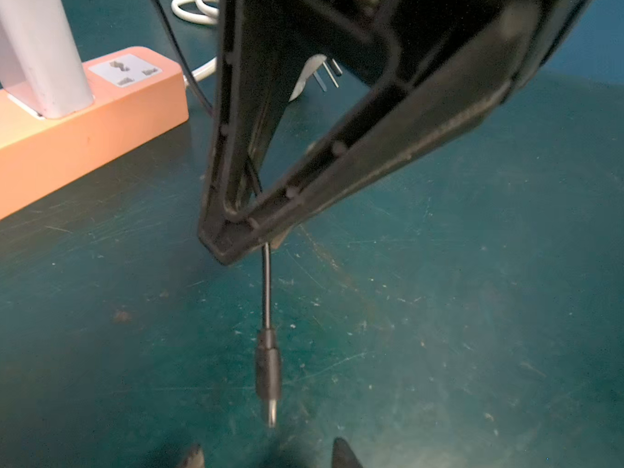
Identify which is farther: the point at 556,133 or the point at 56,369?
the point at 556,133

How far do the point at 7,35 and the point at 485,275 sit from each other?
9.86 inches

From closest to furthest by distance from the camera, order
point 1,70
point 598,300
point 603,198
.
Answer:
point 1,70
point 598,300
point 603,198

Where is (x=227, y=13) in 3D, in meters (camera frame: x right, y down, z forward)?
(-0.020, -0.047, 0.075)

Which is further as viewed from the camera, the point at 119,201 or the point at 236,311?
the point at 119,201

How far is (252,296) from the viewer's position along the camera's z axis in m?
0.14

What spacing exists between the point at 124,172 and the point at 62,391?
117 millimetres

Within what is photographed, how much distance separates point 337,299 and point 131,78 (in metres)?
0.17

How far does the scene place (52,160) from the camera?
0.475ft

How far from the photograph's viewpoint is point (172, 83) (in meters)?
0.19

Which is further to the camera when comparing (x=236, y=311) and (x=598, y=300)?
(x=598, y=300)

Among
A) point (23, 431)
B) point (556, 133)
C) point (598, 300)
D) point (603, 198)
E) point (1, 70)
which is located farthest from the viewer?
point (556, 133)

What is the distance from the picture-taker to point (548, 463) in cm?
12.3

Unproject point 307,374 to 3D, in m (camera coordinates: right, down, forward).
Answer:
(-0.002, 0.054, 0.121)

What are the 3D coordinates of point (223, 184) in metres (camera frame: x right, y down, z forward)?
(-0.028, -0.014, 0.093)

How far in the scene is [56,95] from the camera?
13.8 cm

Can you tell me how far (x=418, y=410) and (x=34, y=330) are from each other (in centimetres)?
15.5

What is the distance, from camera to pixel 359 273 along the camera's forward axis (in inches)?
6.36

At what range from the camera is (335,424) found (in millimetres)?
112

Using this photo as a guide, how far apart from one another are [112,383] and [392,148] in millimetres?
117

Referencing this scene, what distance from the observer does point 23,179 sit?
0.14 meters

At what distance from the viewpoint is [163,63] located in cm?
19.8
